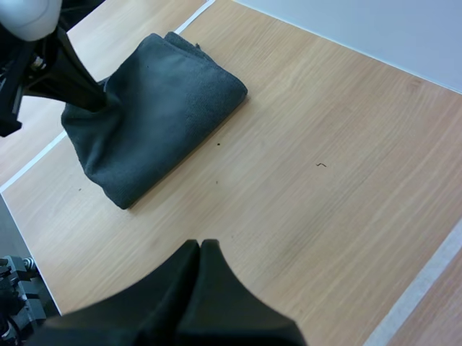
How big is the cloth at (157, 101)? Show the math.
Actual size ≈ 20.5 cm
Endpoints: (84, 169), (207, 56)
Size in pixels = √((207 − 84)² + (169 − 56)²) = 167 px
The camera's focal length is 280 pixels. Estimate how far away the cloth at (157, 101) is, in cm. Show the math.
Distance = focal length × actual size ÷ size in pixels = 280 × 20.5 ÷ 167 = 34.4 cm
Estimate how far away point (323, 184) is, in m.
0.28
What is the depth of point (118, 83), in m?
0.38
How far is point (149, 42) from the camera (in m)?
0.38
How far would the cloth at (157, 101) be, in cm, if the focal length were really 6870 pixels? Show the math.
Distance = focal length × actual size ÷ size in pixels = 6870 × 20.5 ÷ 167 = 843.3 cm
